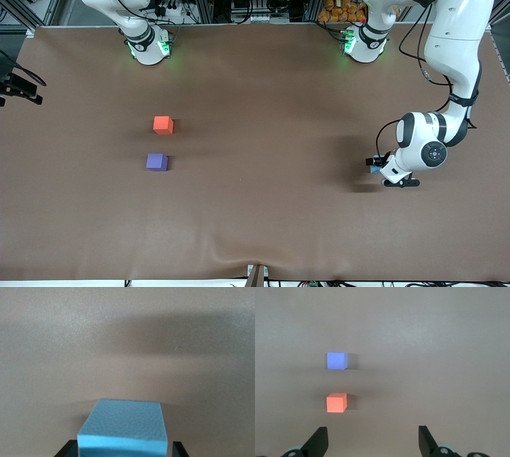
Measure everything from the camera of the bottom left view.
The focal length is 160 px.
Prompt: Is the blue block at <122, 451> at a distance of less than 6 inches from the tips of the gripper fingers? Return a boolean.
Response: True

